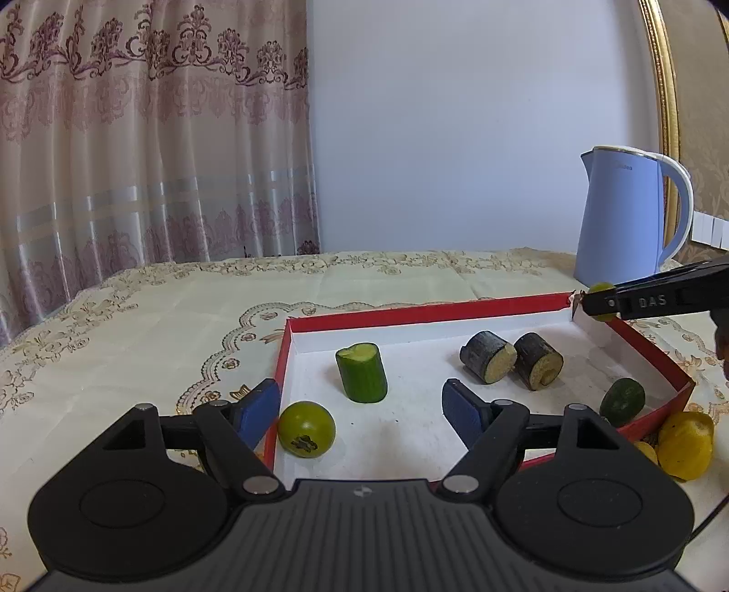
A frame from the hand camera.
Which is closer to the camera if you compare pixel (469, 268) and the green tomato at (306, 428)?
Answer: The green tomato at (306, 428).
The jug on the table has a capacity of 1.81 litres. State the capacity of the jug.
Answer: The jug has a capacity of 1.81 litres.
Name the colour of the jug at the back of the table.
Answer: The jug is light blue.
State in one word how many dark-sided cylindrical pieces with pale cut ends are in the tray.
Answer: Two
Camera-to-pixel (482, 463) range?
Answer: 6.6 centimetres.
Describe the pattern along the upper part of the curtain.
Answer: The upper part of the curtain has an ornate floral scroll pattern.
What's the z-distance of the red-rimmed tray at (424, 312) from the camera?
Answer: 31.8 centimetres.
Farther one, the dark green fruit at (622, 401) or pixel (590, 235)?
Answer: Pixel (590, 235).
